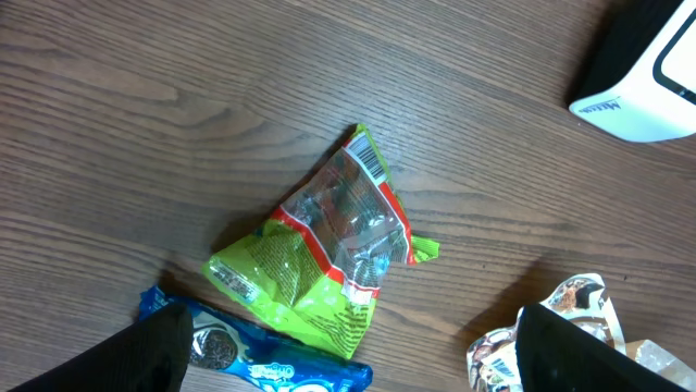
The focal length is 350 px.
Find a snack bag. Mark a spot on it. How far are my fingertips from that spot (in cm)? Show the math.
Where the fingertips would meet: at (346, 322), depth ≈ 9.5 cm
Snack bag: at (300, 271), depth ≈ 26.5 cm
Ahead = object depth − fingertip depth = 26.5 − 9.5 = 17.0 cm
Right of the fingertips ≈ -3.6 cm
Down from the fingertips ≈ 2.2 cm
Straight-line distance = √(ahead² + right² + down²) = √(17.0² + (-3.6)² + 2.2²) = 17.5 cm
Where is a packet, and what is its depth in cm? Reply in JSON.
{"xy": [240, 350], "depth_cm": 26.3}
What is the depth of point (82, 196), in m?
0.261
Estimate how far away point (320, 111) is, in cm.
28.2
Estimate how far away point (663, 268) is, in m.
0.365
